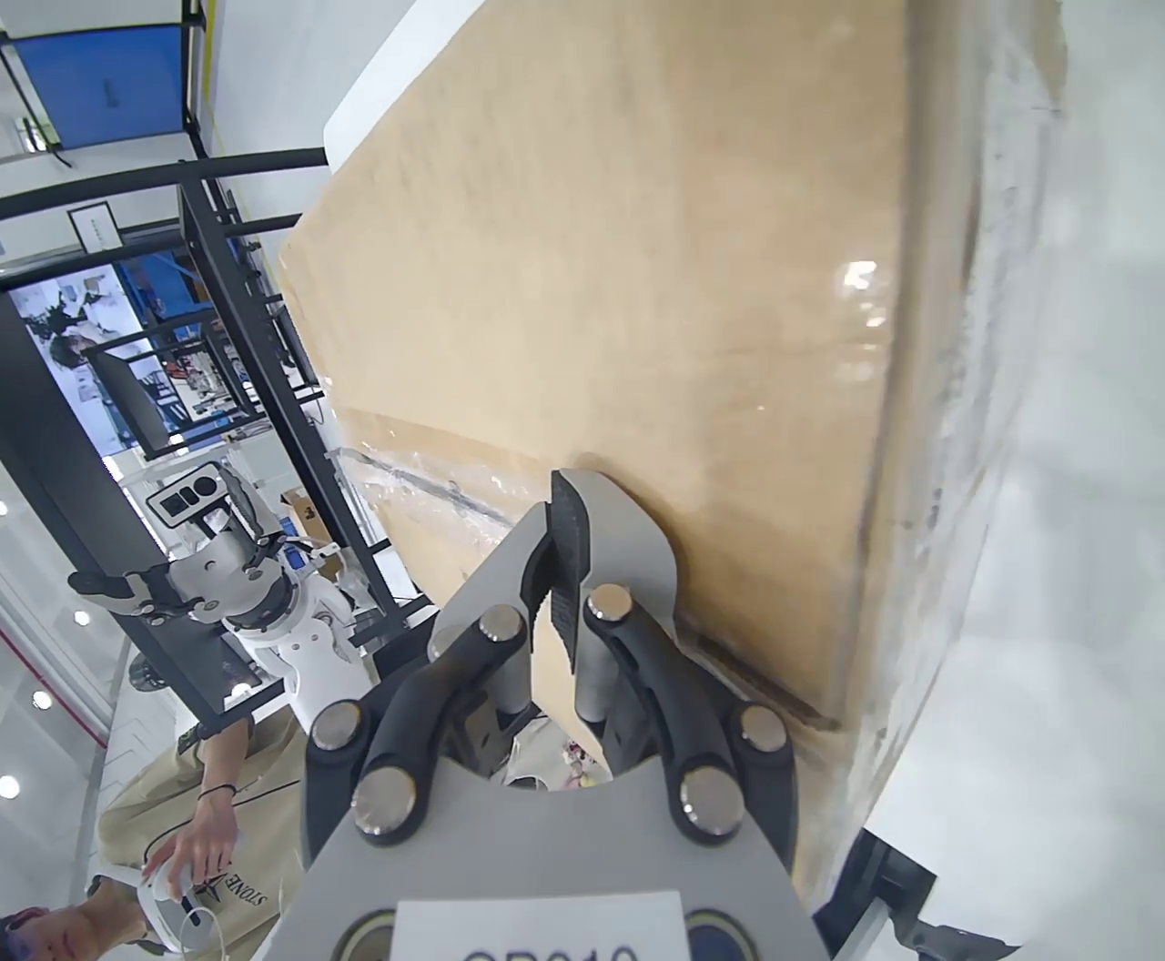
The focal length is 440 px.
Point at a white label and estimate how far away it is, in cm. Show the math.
Pixel: (616, 925)
Edge pixels: (394, 926), (684, 926)
Size in pixels = 684 - 394 = 290 px
Physical size ≈ 3.1 cm
Depth = focal length · physical size / size in pixels = 440 · 3.1 / 290 = 4.7 cm
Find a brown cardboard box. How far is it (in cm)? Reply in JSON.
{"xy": [722, 258], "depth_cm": 6.1}
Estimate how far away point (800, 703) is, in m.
0.09
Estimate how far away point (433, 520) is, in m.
0.24
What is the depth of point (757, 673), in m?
0.10
